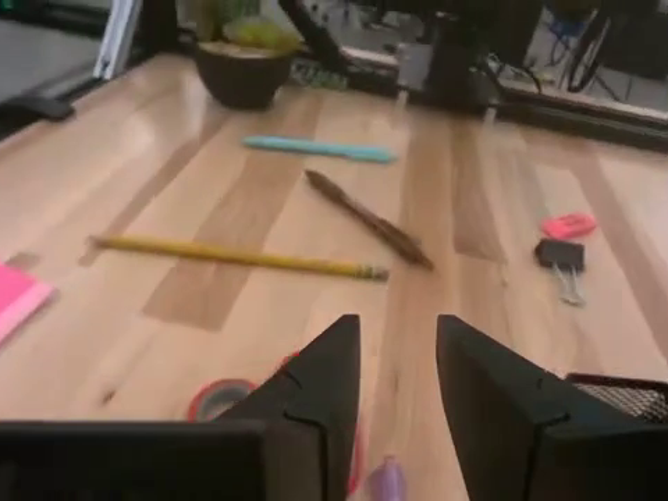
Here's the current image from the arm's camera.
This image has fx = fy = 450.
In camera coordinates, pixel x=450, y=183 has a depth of 41 centimetres.
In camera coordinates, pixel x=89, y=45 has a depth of 56 centimetres.
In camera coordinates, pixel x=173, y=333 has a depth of 24 centimetres.
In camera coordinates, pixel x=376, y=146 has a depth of 44 centimetres.
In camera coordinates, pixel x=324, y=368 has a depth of 8 centimetres.
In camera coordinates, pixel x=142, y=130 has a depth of 41 centimetres.
